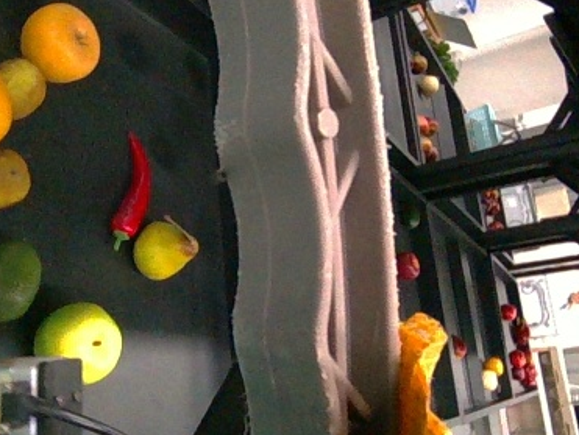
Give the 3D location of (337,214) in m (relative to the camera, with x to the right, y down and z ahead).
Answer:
(0.005, 0.000, 0.071)

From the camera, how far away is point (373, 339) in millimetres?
72

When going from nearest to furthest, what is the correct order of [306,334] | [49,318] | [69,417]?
[306,334]
[69,417]
[49,318]

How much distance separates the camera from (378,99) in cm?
7.6

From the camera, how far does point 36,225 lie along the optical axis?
60.7 cm

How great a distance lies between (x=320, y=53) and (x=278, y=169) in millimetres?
15

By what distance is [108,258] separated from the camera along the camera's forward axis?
69.5 centimetres

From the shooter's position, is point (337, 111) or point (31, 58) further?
point (31, 58)

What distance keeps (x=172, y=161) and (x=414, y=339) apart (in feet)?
2.628

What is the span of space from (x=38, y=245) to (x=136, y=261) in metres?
0.146

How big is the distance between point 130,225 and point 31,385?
17.18 inches

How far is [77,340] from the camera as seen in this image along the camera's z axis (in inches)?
21.95

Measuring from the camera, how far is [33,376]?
29.3 cm

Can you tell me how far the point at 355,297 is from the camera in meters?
0.073

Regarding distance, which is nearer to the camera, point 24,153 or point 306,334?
point 306,334

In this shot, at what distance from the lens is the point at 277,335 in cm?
6.7

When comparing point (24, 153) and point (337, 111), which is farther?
point (24, 153)

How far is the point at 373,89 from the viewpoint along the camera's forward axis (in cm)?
7.6

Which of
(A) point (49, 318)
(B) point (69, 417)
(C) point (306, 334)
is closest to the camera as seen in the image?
(C) point (306, 334)

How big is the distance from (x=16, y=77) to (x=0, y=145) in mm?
68

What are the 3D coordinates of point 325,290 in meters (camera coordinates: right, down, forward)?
(0.004, 0.008, 0.067)

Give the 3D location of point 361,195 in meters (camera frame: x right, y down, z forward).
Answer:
(0.008, -0.003, 0.075)
